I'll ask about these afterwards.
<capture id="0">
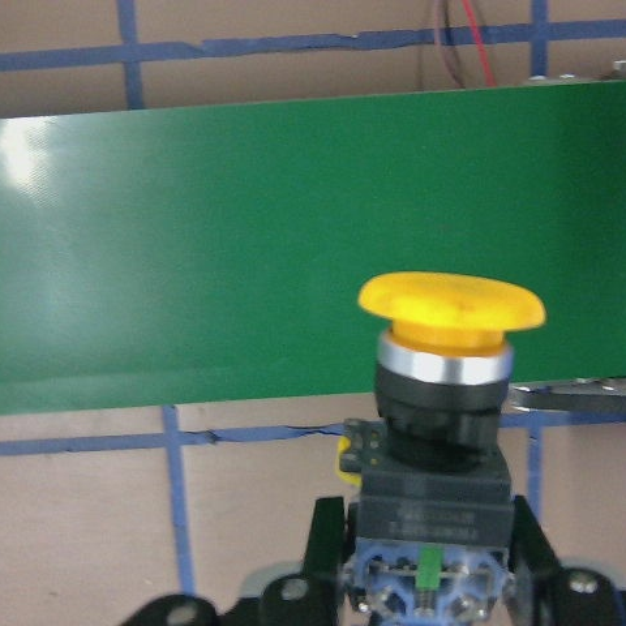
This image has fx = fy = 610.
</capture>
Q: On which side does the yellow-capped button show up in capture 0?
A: Right.
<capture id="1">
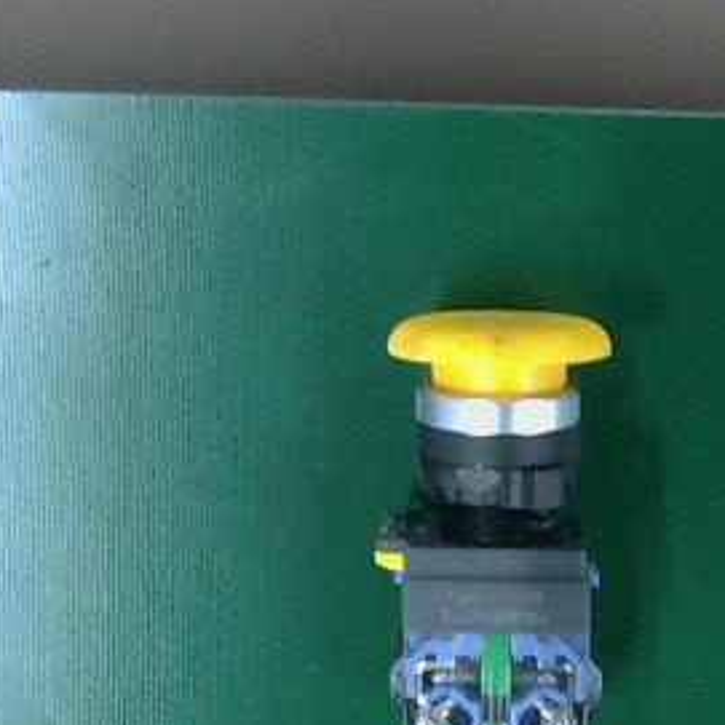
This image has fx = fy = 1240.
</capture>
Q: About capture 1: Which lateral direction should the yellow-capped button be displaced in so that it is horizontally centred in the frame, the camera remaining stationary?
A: Left.
